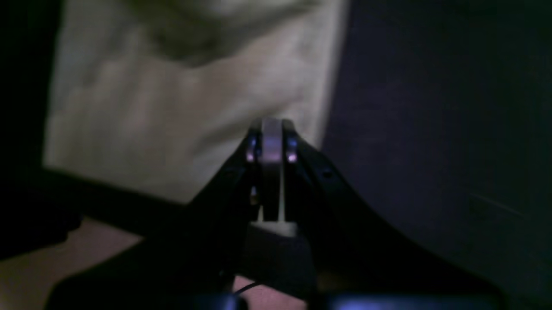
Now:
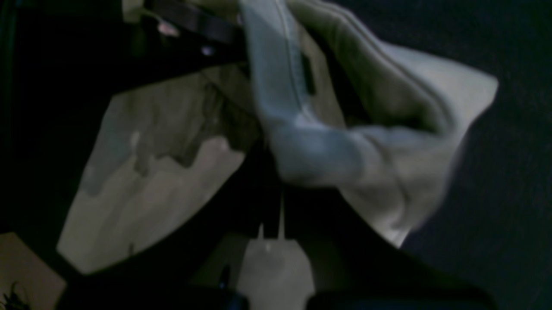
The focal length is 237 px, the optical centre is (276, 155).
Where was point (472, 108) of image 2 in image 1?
out of view
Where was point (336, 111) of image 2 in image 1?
out of view
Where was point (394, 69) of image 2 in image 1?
out of view
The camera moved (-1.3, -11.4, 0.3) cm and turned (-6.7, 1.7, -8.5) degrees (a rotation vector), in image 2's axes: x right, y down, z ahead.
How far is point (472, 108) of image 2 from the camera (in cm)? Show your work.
Match in image 1: out of view, so can't triangulate
Estimated depth ≈ 12.6 cm
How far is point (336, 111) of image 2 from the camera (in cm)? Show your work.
Match in image 1: out of view, so can't triangulate
Estimated depth ≈ 13.8 cm
